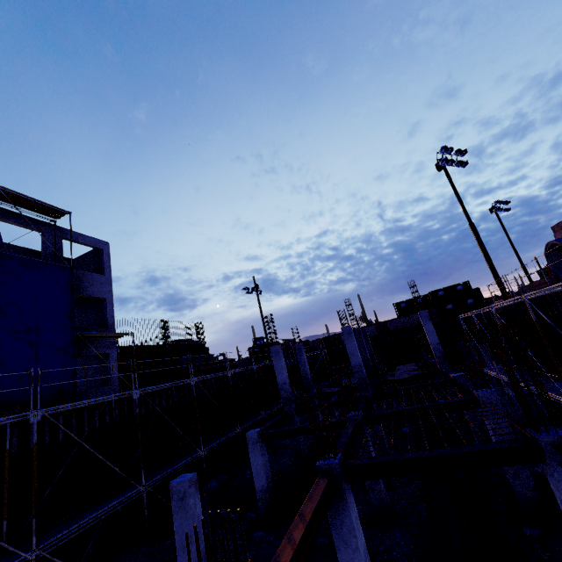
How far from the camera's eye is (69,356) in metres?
15.5

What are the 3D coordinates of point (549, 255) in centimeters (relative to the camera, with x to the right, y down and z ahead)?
(1167, -109, 1223)

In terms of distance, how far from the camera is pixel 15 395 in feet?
42.2

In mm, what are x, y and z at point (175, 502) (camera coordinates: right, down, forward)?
(-3307, 6929, 8781)

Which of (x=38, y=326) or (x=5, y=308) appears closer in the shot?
(x=5, y=308)

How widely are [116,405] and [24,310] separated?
268 inches

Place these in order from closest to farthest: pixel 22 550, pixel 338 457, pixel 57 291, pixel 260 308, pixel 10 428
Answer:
pixel 338 457, pixel 22 550, pixel 10 428, pixel 57 291, pixel 260 308

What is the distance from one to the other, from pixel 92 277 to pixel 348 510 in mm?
20989

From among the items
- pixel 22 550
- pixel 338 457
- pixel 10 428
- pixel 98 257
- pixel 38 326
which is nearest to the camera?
pixel 338 457

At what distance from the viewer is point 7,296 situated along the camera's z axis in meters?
13.8

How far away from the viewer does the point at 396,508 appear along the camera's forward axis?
11.7 metres

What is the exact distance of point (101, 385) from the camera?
65.1 feet

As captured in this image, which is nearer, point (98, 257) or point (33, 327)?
point (33, 327)

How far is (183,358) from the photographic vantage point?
21.9 m

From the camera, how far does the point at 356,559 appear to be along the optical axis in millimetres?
6742

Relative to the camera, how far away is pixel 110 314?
20.5 metres

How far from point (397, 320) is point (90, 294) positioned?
42.1m

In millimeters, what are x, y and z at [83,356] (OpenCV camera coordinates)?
(-14744, 5681, 21016)

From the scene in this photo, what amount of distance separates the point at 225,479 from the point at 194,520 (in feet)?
31.9

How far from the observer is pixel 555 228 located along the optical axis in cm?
1644

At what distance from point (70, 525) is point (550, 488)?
1670 centimetres

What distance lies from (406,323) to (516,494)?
37.7 meters

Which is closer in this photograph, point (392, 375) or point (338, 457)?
point (338, 457)
